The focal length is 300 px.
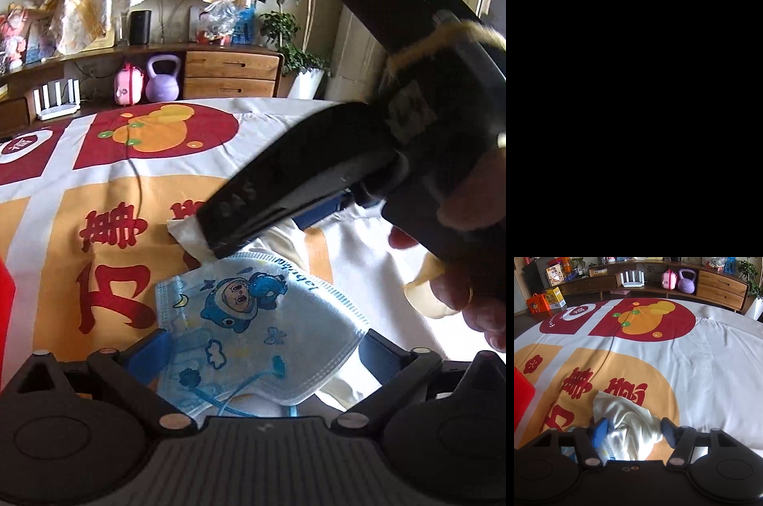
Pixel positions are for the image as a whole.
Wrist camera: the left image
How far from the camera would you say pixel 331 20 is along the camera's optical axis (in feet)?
4.624

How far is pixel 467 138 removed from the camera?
69mm

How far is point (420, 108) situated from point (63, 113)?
1.764 metres

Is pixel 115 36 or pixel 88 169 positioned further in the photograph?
pixel 115 36

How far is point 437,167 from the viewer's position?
0.278 feet

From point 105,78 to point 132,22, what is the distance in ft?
1.243

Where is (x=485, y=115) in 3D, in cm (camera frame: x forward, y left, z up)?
(5.9, -6.4, 3.9)

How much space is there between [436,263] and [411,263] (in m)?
0.128

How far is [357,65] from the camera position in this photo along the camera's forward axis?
1.472 metres

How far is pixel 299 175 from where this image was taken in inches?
3.72

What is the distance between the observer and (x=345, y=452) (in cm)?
4.8

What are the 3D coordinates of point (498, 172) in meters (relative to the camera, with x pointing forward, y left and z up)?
(0.067, -0.074, 0.025)

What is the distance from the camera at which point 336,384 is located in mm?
144

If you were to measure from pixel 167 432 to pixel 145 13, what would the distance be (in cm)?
185.1

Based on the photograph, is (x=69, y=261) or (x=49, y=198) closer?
(x=69, y=261)

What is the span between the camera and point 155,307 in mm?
173

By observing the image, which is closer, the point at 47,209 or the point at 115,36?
the point at 47,209
